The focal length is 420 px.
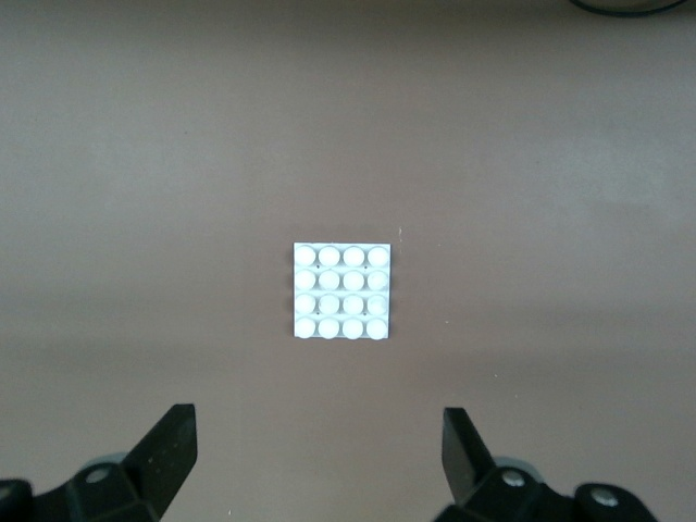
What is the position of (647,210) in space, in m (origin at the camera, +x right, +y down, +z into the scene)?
(0.387, -0.068, 0.543)

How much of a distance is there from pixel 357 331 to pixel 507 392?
0.225m

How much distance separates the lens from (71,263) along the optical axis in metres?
0.569

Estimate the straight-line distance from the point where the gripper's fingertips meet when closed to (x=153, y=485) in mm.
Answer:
64

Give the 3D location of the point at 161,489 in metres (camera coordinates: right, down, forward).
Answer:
(-0.056, 0.067, 0.122)

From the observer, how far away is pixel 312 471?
1.948 ft

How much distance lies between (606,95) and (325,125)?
0.358 meters

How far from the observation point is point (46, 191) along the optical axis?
0.559 m

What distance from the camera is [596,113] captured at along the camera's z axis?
1.743 feet

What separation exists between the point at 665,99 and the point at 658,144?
55mm

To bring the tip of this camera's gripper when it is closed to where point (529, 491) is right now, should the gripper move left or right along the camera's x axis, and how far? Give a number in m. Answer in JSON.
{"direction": "right", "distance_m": 0.054}

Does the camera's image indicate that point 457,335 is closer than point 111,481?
No

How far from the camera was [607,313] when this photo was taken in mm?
559

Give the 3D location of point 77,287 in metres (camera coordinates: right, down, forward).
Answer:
(-0.374, 0.034, 0.572)

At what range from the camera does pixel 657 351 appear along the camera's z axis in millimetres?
563

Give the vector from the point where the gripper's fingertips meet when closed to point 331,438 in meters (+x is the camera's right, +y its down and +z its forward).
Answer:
(-0.017, 0.187, 0.424)

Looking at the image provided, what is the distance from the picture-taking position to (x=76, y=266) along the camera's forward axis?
569 mm

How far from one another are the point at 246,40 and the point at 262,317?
1.177 feet

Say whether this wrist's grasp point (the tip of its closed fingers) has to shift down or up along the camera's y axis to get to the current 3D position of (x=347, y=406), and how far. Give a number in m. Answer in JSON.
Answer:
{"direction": "down", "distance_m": 0.139}

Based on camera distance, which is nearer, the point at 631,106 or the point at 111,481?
the point at 111,481

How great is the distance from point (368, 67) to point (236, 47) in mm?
170

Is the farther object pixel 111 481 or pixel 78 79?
pixel 78 79

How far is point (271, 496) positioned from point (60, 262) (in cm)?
43.9

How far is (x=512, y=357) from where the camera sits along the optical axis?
22.43 inches

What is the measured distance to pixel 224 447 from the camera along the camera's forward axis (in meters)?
0.593
